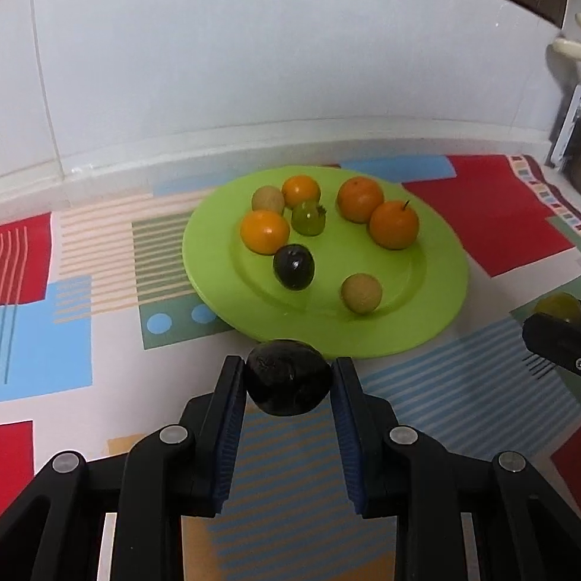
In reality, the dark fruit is 0.03 metres wide.
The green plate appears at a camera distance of 0.24 metres.
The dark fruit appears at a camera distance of 0.11 metres.
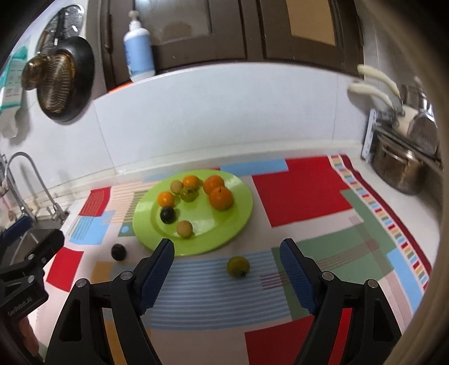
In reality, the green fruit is 0.03 metres wide.
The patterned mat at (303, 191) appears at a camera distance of 0.32 metres.
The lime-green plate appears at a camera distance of 0.27 metres.
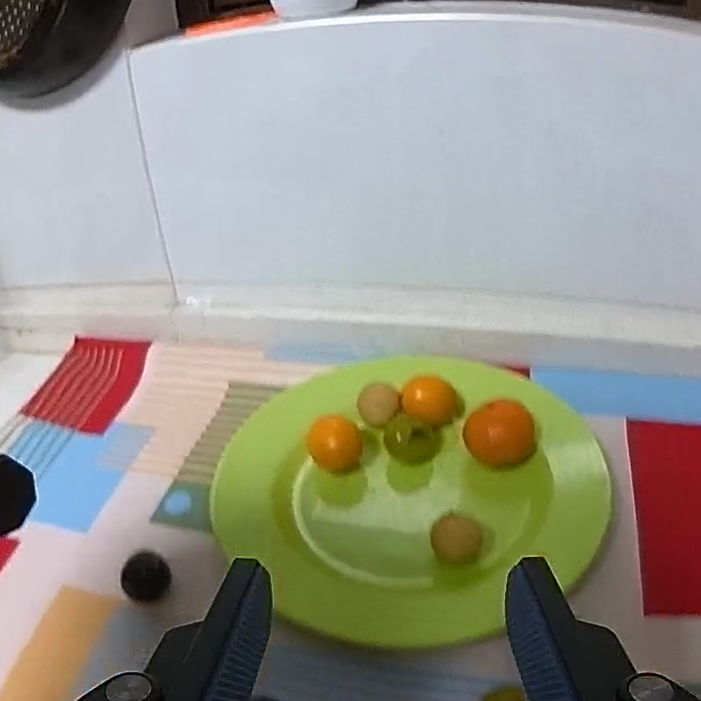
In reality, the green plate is 0.22 metres wide.
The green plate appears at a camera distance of 0.32 metres.
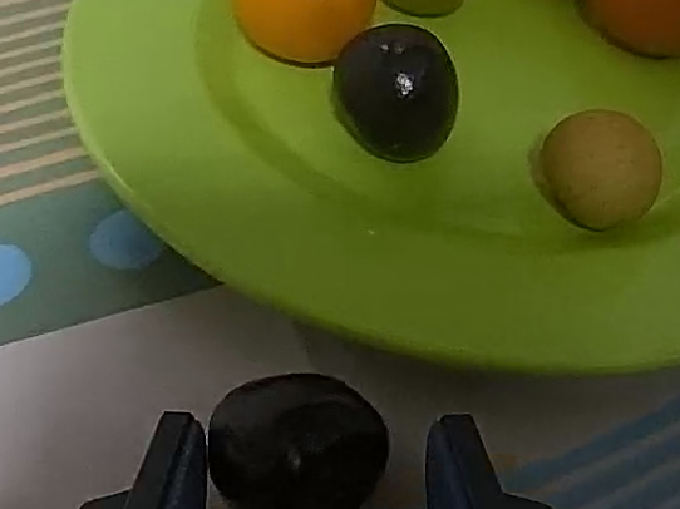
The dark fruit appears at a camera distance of 0.16 metres.
